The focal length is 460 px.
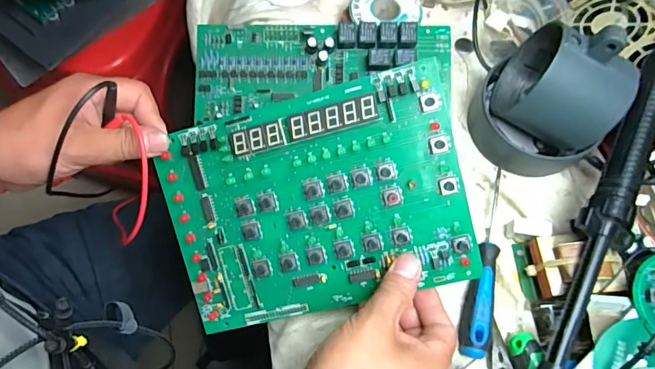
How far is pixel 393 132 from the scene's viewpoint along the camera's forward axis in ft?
1.083

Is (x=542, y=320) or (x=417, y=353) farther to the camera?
(x=542, y=320)

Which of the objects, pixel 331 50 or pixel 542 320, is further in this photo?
pixel 331 50

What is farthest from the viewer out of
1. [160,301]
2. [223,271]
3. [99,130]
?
[160,301]

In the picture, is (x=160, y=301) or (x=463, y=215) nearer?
(x=463, y=215)

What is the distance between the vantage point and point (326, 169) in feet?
1.106

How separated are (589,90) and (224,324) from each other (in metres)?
0.328

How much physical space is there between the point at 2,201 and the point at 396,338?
3.027 ft

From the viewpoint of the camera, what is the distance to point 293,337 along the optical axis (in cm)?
36.3

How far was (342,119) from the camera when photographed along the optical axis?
324 millimetres

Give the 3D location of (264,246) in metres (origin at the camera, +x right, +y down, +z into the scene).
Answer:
(-0.049, 0.048, 0.346)

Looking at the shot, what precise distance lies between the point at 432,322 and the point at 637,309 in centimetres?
14.6

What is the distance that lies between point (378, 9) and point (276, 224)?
0.776 ft

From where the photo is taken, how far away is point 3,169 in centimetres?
29.3

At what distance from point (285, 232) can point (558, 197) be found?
0.814 feet

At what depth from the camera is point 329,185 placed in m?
0.335

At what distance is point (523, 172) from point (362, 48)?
183 mm

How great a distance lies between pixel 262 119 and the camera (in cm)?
33.4

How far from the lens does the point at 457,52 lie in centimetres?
46.4

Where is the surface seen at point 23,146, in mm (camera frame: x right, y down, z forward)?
(-203, -25, 290)

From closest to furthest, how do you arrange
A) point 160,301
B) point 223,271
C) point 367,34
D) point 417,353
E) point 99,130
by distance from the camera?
point 417,353, point 99,130, point 223,271, point 367,34, point 160,301

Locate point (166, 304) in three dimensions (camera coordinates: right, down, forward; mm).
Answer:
(-198, 147, 541)

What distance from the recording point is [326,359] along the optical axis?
276mm
